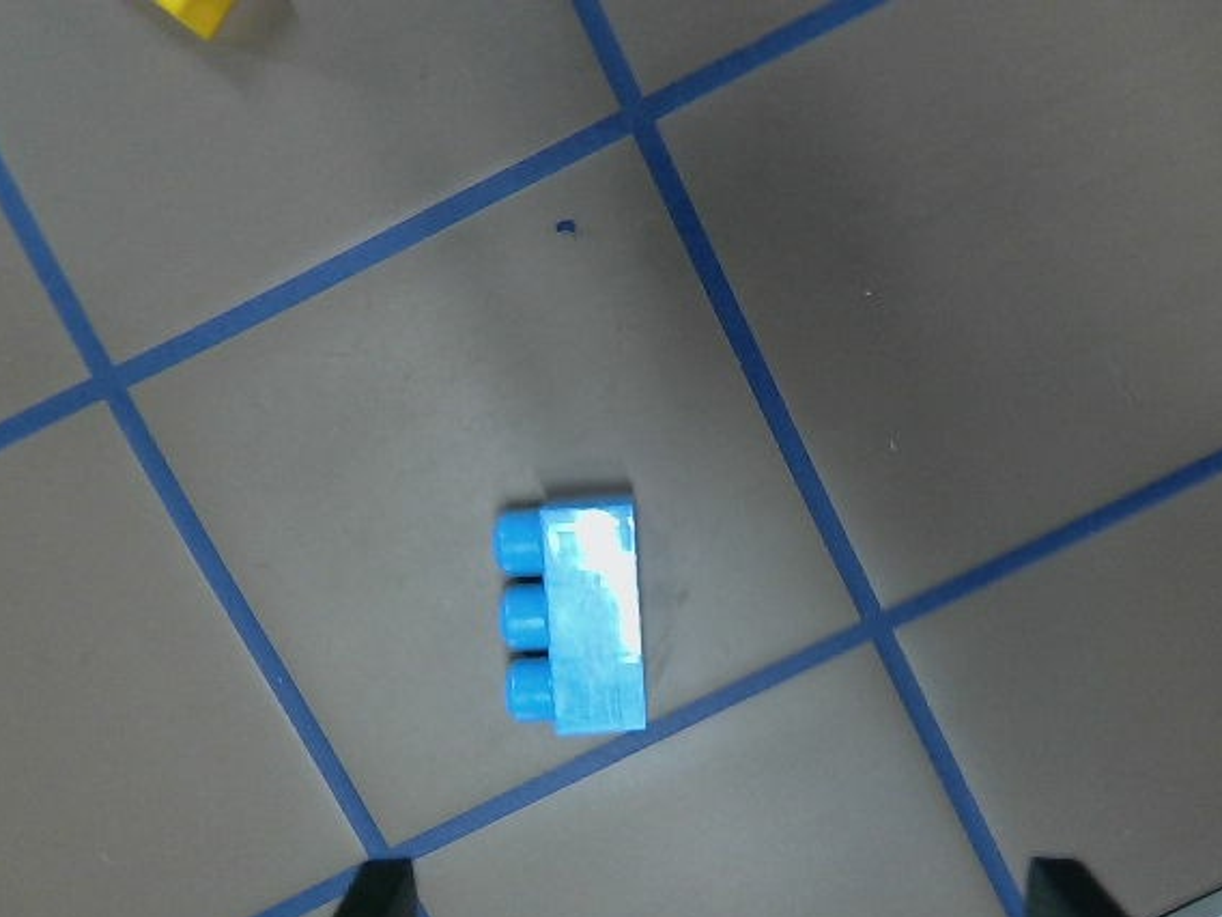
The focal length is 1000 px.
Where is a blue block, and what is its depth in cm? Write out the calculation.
Position in the image: (573, 614)
Opposite edges: (563, 504), (579, 733)
Apparent size = sqrt((579 - 563)^2 + (733 - 504)^2) = 230 px
Physical size: about 8.9 cm
Distance = focal length * physical size / apparent size = 1000 * 8.9 / 230 = 38.7 cm
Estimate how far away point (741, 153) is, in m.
0.386
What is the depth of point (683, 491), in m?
0.403
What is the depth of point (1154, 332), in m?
0.403
